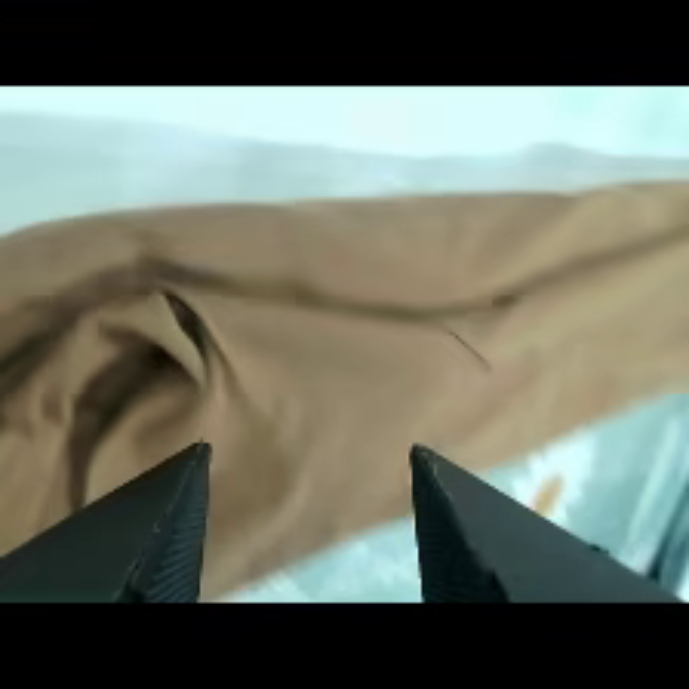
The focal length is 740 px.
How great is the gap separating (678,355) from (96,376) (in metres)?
0.488

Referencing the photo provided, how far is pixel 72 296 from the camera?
8.38 inches

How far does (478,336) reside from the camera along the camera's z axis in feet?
1.216

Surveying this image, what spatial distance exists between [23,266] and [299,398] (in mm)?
128

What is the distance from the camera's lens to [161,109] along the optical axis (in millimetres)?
210

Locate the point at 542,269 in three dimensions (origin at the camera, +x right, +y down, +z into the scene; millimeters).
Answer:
(116, -46, 385)

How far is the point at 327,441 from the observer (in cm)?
32.0

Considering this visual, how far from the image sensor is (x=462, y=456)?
412mm

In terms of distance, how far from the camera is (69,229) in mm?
205

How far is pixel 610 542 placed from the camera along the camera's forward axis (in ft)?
2.169

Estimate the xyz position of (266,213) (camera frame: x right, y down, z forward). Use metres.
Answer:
(-0.019, -0.048, 0.250)

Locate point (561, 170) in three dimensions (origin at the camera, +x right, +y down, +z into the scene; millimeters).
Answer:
(116, -90, 356)

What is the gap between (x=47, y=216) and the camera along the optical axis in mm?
201

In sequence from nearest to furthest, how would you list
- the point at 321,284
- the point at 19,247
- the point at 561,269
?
1. the point at 19,247
2. the point at 321,284
3. the point at 561,269

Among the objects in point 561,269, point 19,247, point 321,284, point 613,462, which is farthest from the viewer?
point 613,462

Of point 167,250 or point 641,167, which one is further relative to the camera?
point 641,167

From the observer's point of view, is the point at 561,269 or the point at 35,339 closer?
the point at 35,339

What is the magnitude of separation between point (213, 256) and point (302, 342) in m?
0.059

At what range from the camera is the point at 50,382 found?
21.9cm

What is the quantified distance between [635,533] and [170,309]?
60.4cm

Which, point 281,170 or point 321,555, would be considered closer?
point 281,170

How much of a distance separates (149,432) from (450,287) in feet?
0.522

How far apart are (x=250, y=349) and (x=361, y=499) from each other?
0.123 meters
